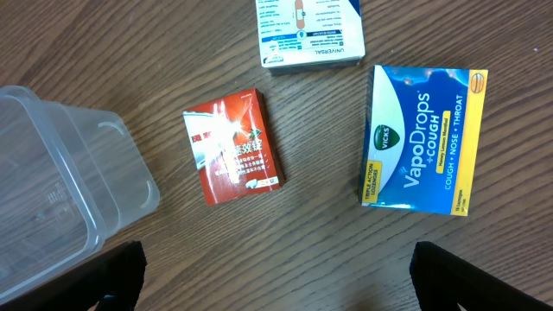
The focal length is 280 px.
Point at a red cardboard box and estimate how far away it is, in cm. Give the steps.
Location: (229, 135)
Edges: (221, 99), (245, 194)
Size in pixels = √((245 − 221)² + (194 − 99)²) = 98 px
True size ≈ 8.4 cm
Distance from the camera = focal length × true size / size in pixels = 280 × 8.4 / 98 = 24.0 cm
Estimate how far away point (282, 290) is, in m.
0.28
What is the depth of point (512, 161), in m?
0.23
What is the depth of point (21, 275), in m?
0.33
